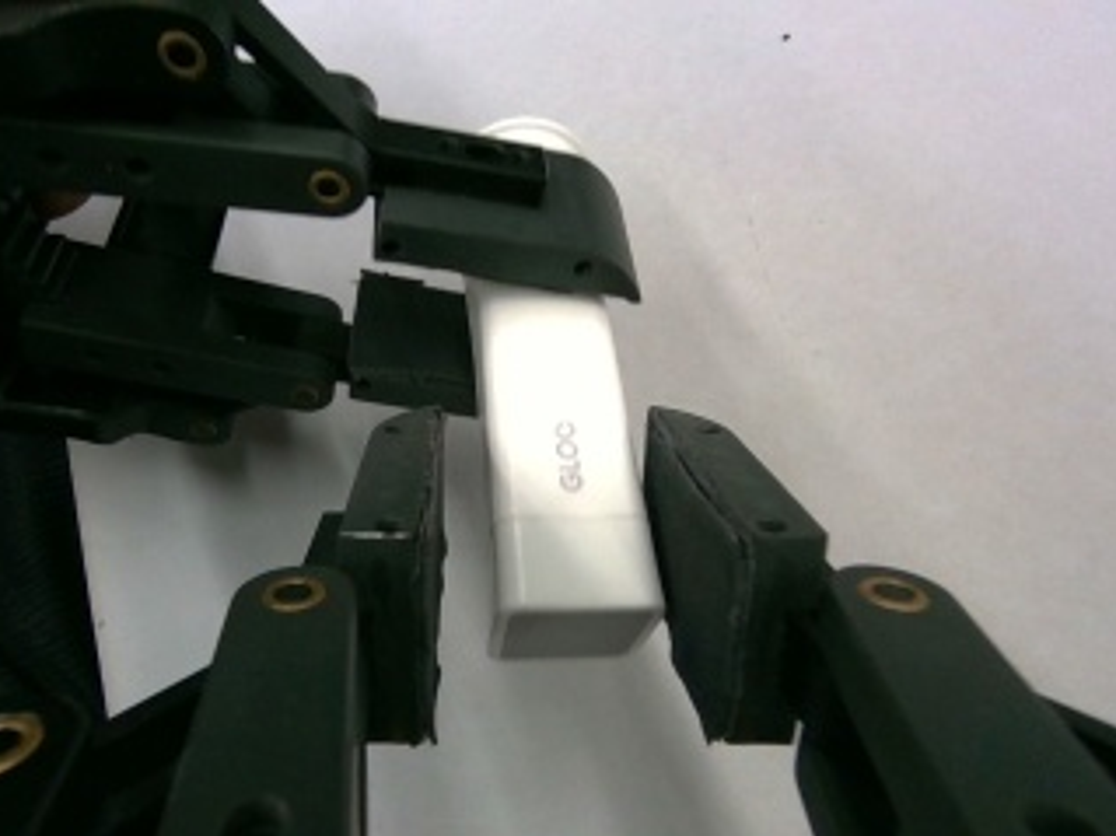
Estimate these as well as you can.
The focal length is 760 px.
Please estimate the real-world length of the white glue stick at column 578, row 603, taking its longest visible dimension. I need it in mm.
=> 51 millimeters
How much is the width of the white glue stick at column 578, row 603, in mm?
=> 18 millimeters
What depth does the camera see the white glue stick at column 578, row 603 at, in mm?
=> 90 millimeters
